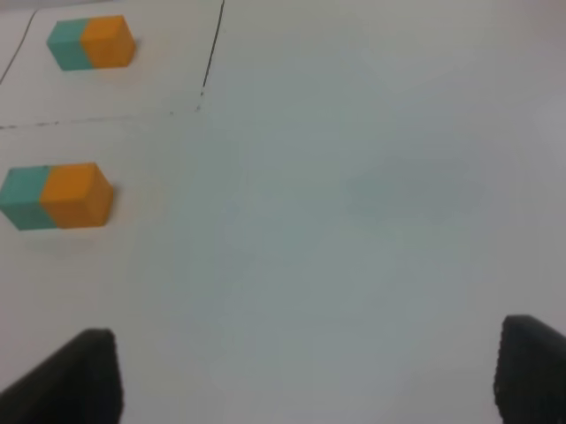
Operator: how much further does the gripper need to advance to be level with the teal cube located at (20, 192)
Robot: About 329 mm.
Operator: How far ahead of the fingertips is the orange cube located at (77, 194), measured along the gripper's pointing direction?
Robot: 315 mm from the fingertips.
Operator: lateral delta fingertips to the orange cube located at (77, 194)
Robot: 160 mm to the left, approximately.
